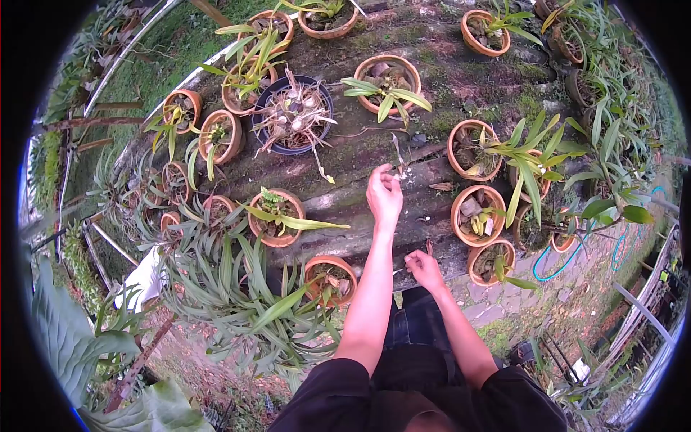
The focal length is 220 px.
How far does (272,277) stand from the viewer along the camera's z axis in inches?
22.56

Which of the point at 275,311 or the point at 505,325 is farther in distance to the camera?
the point at 505,325

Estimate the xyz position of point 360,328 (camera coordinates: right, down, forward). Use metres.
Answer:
(0.004, 0.194, 0.370)

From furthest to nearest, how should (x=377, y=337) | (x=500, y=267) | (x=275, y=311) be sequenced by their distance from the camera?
(x=500, y=267)
(x=275, y=311)
(x=377, y=337)

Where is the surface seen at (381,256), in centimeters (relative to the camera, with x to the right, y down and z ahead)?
(4.6, 7.1, 43.7)

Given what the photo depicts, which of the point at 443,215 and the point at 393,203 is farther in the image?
the point at 443,215

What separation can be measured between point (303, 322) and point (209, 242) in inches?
12.72

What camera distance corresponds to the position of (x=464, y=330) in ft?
1.356

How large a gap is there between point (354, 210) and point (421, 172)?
209 millimetres

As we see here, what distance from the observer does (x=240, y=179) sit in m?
0.598

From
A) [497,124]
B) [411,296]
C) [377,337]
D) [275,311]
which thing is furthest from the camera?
[411,296]

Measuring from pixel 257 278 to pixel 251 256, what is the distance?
0.185 feet

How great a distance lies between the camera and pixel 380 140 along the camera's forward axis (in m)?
0.541

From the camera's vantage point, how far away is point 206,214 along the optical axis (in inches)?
17.95

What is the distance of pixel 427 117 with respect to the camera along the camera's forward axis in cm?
52.5

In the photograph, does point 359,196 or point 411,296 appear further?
point 411,296

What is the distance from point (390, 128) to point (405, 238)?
0.304m

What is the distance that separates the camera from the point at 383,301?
40.7cm

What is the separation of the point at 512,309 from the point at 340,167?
168.4 cm

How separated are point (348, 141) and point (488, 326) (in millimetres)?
1691

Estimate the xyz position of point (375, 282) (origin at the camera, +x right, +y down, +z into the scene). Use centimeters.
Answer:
(3.4, 11.8, 41.5)

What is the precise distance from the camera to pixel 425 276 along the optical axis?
1.712ft

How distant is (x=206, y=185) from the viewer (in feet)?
1.949
